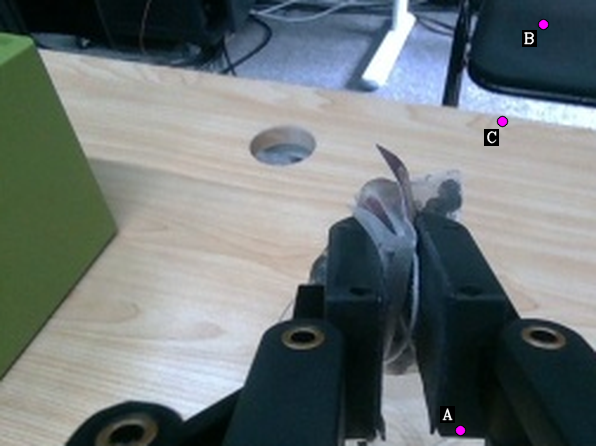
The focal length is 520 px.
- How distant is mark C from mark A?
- approx. 364 mm
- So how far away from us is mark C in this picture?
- approx. 396 mm
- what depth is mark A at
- approx. 79 mm
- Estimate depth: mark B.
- approx. 849 mm
